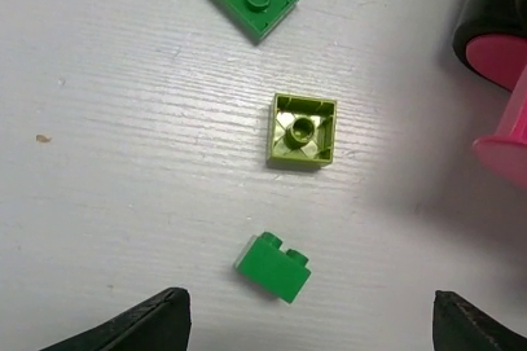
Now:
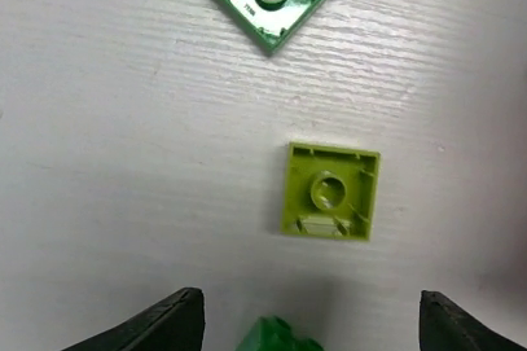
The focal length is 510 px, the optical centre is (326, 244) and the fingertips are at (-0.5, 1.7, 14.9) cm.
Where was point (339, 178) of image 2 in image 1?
[309, 118]
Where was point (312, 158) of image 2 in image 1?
[290, 107]
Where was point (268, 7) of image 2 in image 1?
[256, 10]
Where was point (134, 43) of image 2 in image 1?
[161, 34]
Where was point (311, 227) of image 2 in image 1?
[291, 154]
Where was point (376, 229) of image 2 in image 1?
[337, 162]
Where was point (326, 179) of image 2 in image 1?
[300, 119]
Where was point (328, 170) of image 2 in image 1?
[301, 114]
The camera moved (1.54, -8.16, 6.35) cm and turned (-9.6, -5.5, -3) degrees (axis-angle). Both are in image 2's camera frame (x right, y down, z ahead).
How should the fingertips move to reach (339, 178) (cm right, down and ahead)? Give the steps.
In image 1: (309, 118)
Lens distortion: small
Without the rotation = (309, 118) rotated by (9.6, 5.5, 3) degrees = (368, 23)
Shift in y = 23 - 178 = -155 px
Pixels from centre = 23 - 244 = -221 px
Depth = (focal length · move down - pixels from centre · move ahead) / shift = (510 · (-8.16) - (-221) · 6.35) / (-155) = (-4161.6 - (-1403.35)) / (-155) = -2758.25 / (-155) = 17.8 cm
Right of the camera = (x - centre x) · depth / focal length = (339 - 326) · 17.8 / 510 = 0.5 cm
Down from the camera = (y - centre y) · depth / focal length = (178 - 244) · 17.8 / 510 = -2.3 cm
Offset = (right, down, depth) - fingertips = (0.5, -2.3, 17.8) - (-0.5, 1.7, 14.9) = (1.0, -4.0, 2.9) cm
Between the fingers? no
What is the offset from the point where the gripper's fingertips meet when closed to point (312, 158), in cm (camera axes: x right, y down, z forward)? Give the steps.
In image 1: (290, 107)
Lens distortion: small
Without the rotation = (290, 107) rotated by (9.6, 5.5, 3) degrees = (348, 10)
Shift in y = 10 - 158 = -148 px
Pixels from centre = 10 - 244 = -234 px
Depth = (focal length · move down - pixels from centre · move ahead) / shift = (510 · (-8.16) - (-234) · 6.35) / (-148) = (-4161.6 - (-1485.9)) / (-148) = -2675.7 / (-148) = 18.1 cm
Right of the camera = (x - centre x) · depth / focal length = (312 - 326) · 18.1 / 510 = -0.5 cm
Down from the camera = (y - centre y) · depth / focal length = (158 - 244) · 18.1 / 510 = -3.1 cm
Offset = (right, down, depth) - fingertips = (-0.5, -3.1, 18.1) - (-0.5, 1.7, 14.9) = (0.0, -4.8, 3.2) cm
Between the fingers? no
